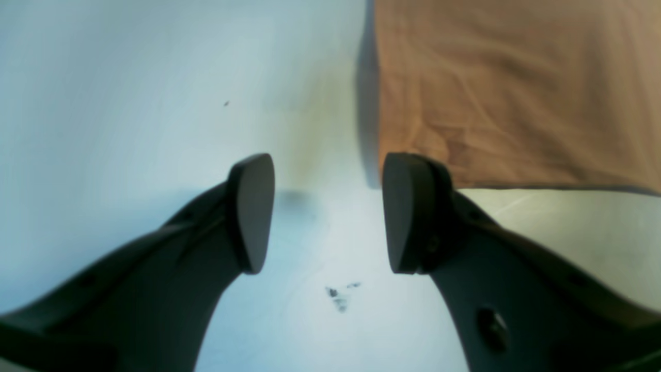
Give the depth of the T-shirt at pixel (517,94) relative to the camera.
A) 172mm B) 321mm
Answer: A)
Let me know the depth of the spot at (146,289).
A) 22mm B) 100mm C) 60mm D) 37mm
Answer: C)
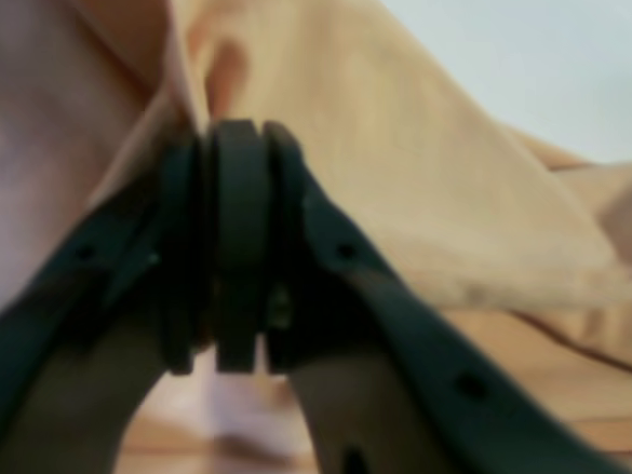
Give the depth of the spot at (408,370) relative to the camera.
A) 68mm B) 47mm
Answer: A)
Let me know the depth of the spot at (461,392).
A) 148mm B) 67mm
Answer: B)
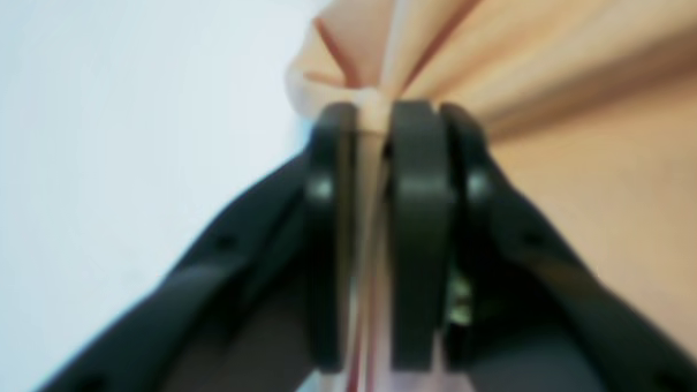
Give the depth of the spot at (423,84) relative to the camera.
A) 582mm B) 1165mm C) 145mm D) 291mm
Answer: C)
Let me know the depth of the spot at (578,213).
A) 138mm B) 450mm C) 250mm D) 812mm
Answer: A)
